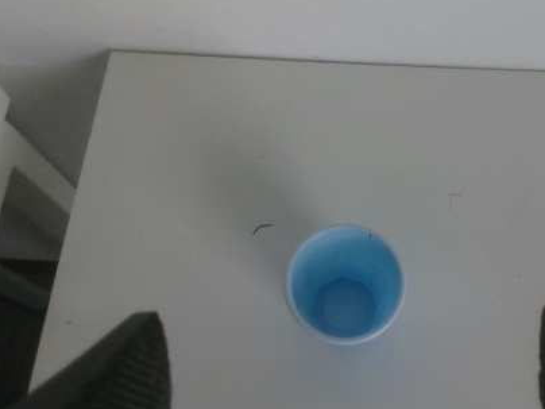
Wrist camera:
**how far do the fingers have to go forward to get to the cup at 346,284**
29.2 centimeters.

